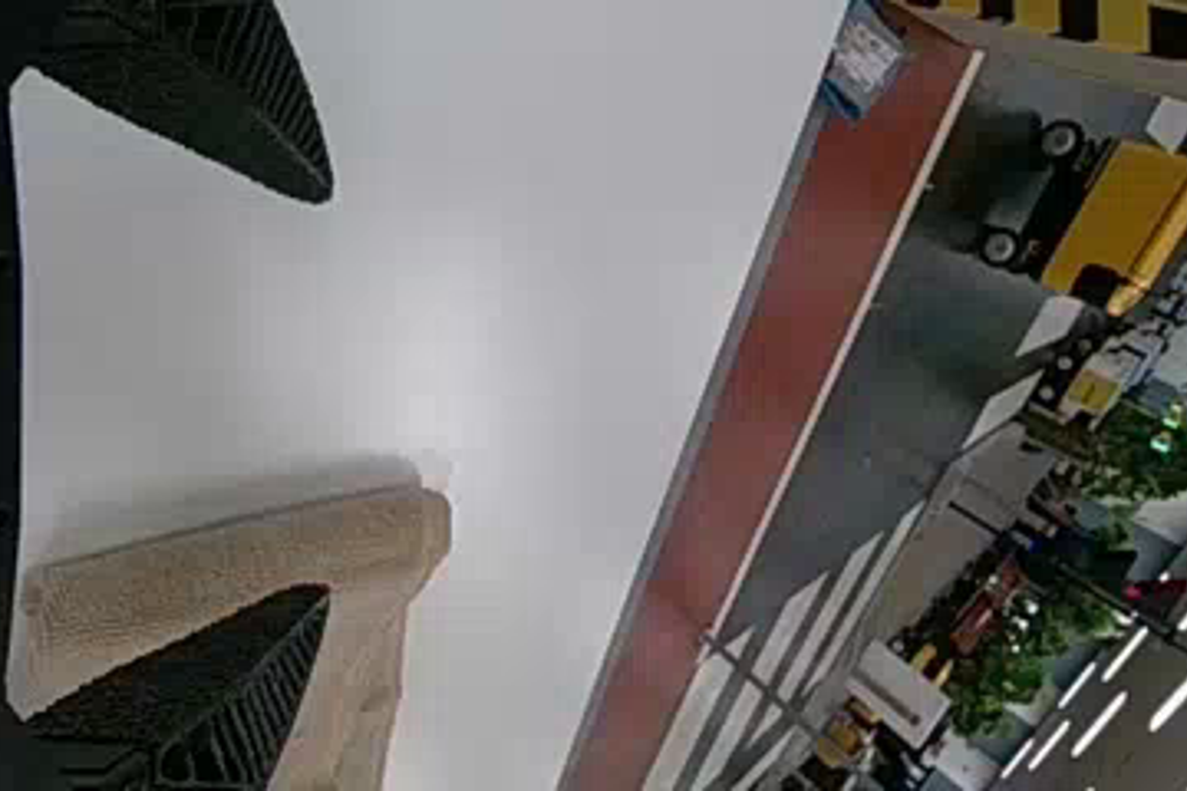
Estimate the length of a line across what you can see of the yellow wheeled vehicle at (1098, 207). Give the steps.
Real size: about 70.0 cm
Endpoints: (1064, 291), (1125, 141)
Apparent size = sqrt((1125 - 1064)^2 + (291 - 141)^2) = 162 px
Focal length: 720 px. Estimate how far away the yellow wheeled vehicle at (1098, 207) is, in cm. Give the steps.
Distance from the camera = focal length * real size / apparent size = 720 * 70.0 / 162 = 311.1 cm
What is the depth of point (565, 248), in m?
0.355
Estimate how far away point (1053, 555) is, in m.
7.661
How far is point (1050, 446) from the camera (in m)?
7.364
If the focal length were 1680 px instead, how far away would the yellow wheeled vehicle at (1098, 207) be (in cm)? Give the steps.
Distance from the camera = focal length * real size / apparent size = 1680 * 70.0 / 162 = 725.9 cm
